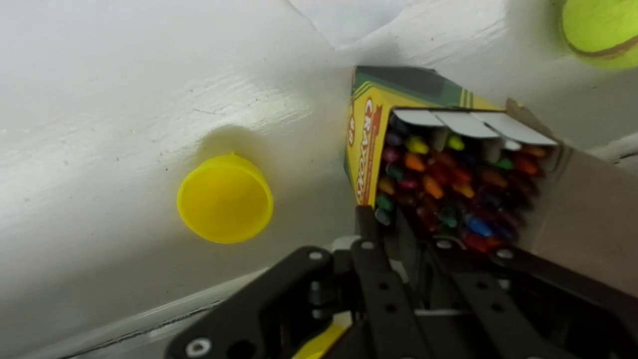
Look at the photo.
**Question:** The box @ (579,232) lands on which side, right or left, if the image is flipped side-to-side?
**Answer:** Left.

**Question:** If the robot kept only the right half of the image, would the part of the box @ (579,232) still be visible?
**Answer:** Yes.

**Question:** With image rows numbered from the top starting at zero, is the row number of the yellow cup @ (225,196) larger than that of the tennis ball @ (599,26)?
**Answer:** Yes.

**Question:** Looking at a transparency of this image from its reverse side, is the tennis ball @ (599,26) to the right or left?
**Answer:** Left.

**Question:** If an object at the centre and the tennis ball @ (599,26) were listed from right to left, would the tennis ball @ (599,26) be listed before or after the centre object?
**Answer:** Before.

